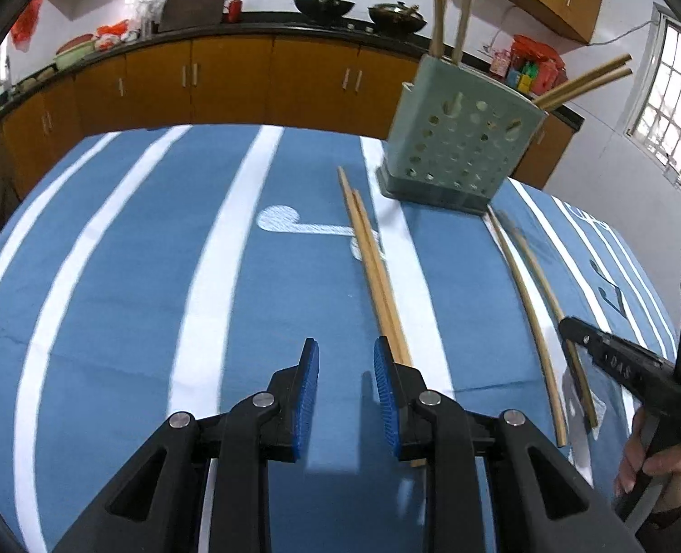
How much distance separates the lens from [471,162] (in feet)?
0.78

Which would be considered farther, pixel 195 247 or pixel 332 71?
pixel 332 71

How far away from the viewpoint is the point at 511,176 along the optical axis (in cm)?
155.7

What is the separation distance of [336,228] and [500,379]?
170mm

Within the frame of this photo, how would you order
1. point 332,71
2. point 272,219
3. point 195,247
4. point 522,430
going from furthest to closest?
point 332,71 > point 272,219 > point 195,247 > point 522,430

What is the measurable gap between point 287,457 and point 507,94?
0.28m

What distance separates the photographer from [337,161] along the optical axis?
0.29 metres

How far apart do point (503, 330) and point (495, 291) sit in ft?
0.13

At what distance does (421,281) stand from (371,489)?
0.15 m

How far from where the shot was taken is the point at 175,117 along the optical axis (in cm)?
105.5

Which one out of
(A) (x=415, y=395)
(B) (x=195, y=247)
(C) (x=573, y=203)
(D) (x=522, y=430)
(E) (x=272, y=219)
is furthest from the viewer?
(C) (x=573, y=203)

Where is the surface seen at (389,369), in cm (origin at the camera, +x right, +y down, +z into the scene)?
(1.8, 3.4, 9.7)

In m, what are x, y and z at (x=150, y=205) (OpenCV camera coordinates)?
(-0.169, -0.063, 0.201)

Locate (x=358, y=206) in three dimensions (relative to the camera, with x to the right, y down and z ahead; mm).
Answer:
(16, -62, 242)

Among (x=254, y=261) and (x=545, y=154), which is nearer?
(x=254, y=261)

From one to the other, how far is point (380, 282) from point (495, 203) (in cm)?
24.2

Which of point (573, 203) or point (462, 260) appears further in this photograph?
point (573, 203)

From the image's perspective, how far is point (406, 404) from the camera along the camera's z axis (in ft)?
0.26

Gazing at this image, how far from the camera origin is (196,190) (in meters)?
0.22

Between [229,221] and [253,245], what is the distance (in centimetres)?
3.4

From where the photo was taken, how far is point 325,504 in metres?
0.10

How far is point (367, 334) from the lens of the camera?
0.549ft

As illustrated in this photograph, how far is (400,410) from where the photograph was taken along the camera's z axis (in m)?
0.08
